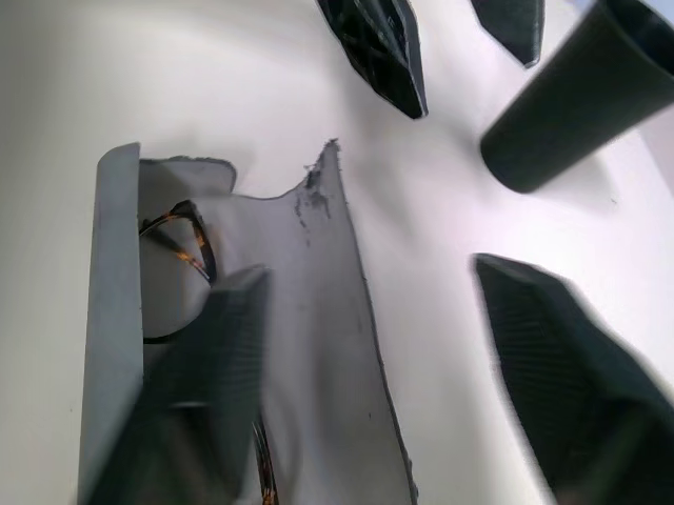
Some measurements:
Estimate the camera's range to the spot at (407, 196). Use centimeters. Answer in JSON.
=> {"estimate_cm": 26.3}
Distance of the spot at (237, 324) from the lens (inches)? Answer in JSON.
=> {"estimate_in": 2.8}
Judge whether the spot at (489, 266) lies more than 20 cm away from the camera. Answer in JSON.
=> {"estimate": false}
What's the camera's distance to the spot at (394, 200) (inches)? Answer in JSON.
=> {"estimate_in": 10.0}
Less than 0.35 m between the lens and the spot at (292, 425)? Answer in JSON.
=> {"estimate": true}
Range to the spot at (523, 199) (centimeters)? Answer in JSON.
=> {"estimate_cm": 32.1}
